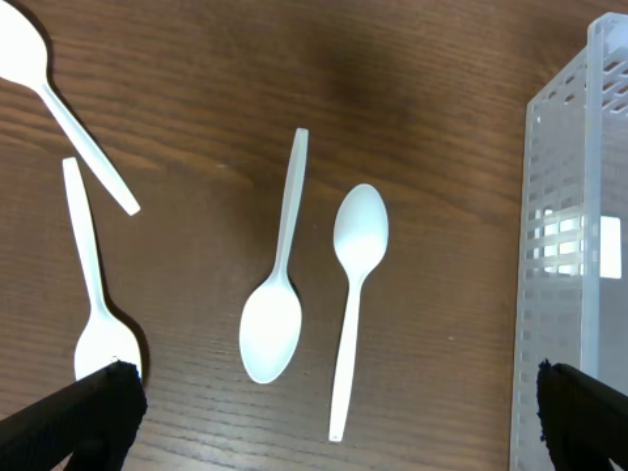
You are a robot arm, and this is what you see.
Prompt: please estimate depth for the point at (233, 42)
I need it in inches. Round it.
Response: 12in.

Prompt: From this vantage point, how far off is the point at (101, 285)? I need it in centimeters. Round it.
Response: 27cm.

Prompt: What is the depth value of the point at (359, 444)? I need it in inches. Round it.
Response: 11in.

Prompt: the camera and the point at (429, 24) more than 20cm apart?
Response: Yes.

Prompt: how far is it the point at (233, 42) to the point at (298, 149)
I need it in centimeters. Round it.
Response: 9cm.

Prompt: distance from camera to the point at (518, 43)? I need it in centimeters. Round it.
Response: 32cm.

